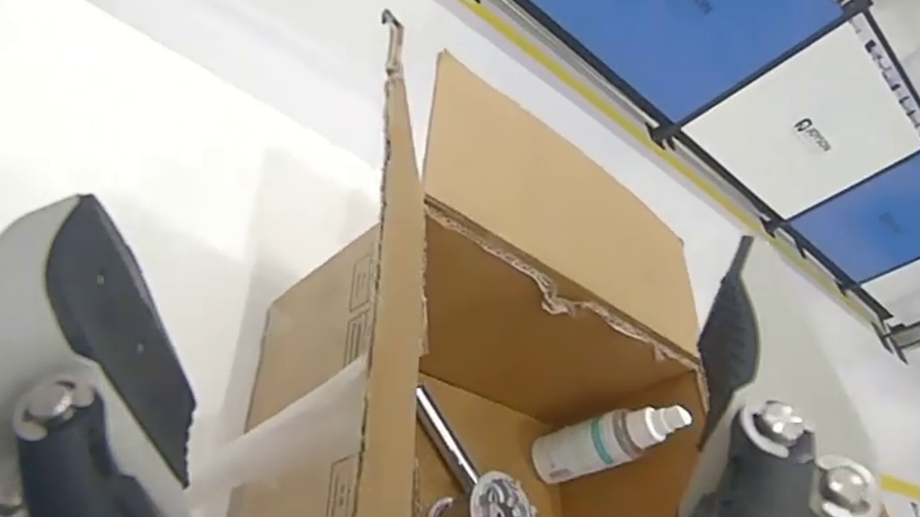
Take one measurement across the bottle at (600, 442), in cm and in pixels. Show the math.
Real size: about 13.7 cm
Edge pixels: (535, 465), (690, 413)
Size in the image = sqrt((690 - 535)^2 + (465 - 413)^2) = 163 px
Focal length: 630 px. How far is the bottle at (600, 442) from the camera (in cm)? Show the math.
Distance = focal length * real size / size in the image = 630 * 13.7 / 163 = 53.0 cm
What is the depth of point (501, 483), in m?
0.43
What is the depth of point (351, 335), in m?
0.33
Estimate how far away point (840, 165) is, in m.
3.58
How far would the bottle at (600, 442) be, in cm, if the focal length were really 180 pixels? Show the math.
Distance = focal length * real size / size in the image = 180 * 13.7 / 163 = 15.1 cm
